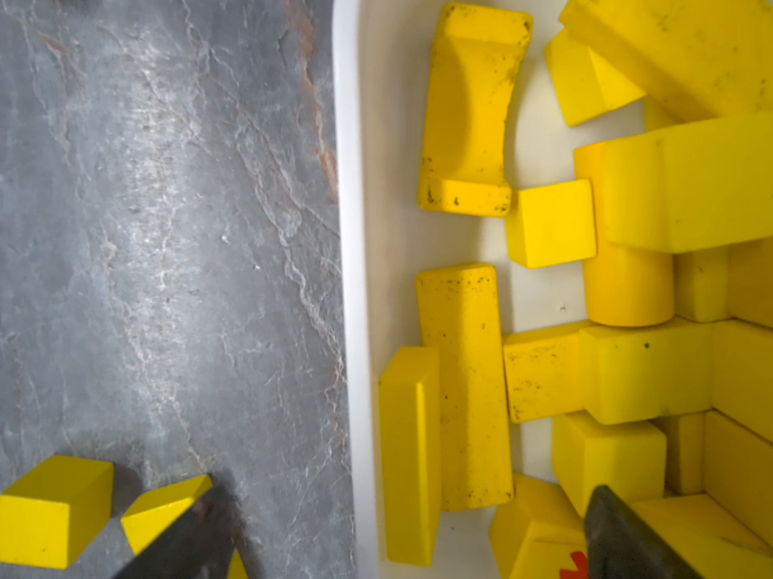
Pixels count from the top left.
A curtain drawn sideways across the camera's view hides the cube at x=552, y=216 sooner than the small yellow block at x=54, y=509. Was it drawn from the left or right?
right
Counting sideways only, which of the cube at x=552, y=216 or the small yellow block at x=54, y=509 sits farther from the right side of the frame?
the small yellow block
